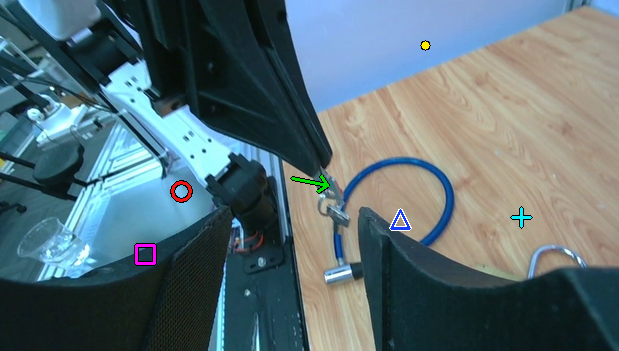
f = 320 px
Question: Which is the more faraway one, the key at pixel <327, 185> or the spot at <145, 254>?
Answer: The key at pixel <327, 185>

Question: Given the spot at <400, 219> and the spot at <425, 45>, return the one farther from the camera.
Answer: The spot at <425, 45>

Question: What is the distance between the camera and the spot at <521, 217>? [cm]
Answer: 42.6 cm

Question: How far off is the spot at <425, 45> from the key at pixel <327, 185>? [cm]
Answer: 65.3 cm

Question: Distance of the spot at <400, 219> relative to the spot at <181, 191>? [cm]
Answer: 49.4 cm

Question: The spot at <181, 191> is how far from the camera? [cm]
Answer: 72.1 cm

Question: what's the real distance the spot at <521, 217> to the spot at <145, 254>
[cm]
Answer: 47.4 cm

